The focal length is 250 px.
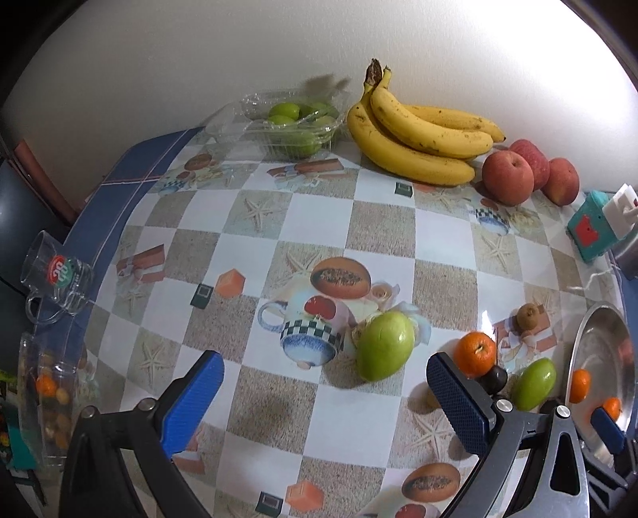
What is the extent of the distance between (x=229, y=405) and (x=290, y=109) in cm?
39.1

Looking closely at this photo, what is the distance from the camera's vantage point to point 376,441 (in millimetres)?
159

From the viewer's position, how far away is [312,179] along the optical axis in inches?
10.70

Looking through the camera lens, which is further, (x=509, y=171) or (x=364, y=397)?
(x=509, y=171)

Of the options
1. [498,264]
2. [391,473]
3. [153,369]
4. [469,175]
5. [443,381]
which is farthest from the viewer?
[469,175]

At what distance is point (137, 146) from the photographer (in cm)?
40.5

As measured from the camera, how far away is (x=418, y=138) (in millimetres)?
226

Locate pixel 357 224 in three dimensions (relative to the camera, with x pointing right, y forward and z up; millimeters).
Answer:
(34, 240, 56)

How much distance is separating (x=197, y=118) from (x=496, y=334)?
0.596m

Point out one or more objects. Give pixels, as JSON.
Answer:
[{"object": "glass mug", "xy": [55, 275]}, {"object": "clear tray", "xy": [294, 120]}]

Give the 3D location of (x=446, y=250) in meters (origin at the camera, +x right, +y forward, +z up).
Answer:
(0.123, 0.221, 0.030)

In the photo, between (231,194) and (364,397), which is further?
(231,194)

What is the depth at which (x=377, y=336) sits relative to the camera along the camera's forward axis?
0.534ft

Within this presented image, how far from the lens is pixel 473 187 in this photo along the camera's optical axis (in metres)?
0.264

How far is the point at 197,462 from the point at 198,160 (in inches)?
15.88

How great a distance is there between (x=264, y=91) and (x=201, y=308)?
14.08 inches

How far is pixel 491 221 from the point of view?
0.234 m

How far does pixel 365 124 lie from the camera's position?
0.248 m
